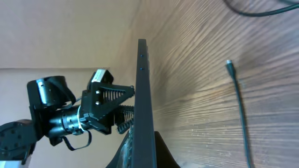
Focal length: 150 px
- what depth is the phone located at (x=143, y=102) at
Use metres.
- 0.084 m
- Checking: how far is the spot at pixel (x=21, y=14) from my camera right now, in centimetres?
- 49.8 cm
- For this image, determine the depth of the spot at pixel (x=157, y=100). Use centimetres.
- 49.7 cm
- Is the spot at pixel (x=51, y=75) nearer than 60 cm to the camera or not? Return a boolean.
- False
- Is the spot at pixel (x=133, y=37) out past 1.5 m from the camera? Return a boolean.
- False
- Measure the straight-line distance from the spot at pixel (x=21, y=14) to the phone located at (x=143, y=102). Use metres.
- 0.635 m
